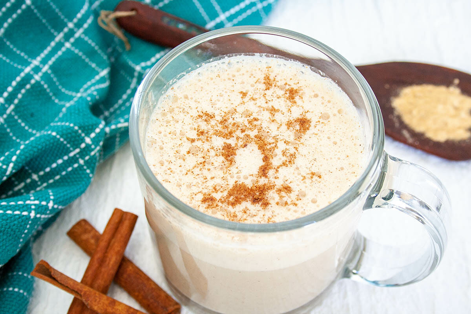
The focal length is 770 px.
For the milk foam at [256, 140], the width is 3.2 inches.
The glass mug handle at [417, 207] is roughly 1.3 inches across.
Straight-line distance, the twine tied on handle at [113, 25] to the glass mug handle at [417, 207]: 7.9 inches.
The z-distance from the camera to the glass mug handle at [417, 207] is 10.8 inches.
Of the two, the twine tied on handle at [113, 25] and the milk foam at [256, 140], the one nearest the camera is the milk foam.
